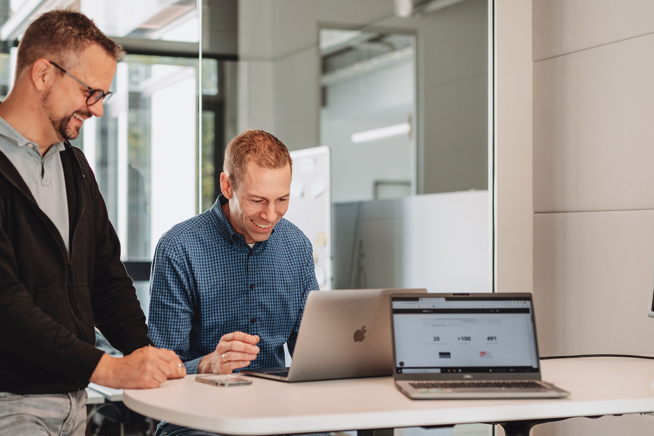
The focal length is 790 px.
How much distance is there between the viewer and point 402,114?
21.8ft

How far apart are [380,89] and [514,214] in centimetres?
375

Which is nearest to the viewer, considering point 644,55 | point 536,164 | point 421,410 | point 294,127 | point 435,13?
point 421,410

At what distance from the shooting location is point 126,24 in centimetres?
313

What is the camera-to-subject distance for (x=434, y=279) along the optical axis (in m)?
3.98

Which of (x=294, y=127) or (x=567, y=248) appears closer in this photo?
(x=567, y=248)

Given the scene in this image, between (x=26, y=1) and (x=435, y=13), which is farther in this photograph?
(x=435, y=13)

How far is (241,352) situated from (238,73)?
1.97 meters

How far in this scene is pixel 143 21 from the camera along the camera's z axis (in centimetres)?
311

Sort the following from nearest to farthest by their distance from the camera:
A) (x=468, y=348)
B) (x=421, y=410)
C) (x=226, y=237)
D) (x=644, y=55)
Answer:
(x=421, y=410) < (x=468, y=348) < (x=226, y=237) < (x=644, y=55)

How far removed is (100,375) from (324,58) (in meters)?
4.82

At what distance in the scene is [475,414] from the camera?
1561 mm

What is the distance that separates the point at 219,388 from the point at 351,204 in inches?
132

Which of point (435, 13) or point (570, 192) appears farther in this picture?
point (435, 13)

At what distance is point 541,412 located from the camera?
5.27 ft

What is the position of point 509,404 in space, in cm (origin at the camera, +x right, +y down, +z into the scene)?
(37, 38, 161)

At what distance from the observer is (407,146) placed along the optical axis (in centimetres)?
654

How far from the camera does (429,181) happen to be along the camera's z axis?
6.25m

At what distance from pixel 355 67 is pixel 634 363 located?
191 inches

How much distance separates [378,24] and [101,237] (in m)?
4.55

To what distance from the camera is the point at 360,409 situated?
5.01ft

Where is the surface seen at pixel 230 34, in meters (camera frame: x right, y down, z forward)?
(-0.43, -0.82, 3.53)

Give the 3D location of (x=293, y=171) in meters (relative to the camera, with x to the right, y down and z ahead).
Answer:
(-0.20, -0.28, 4.80)
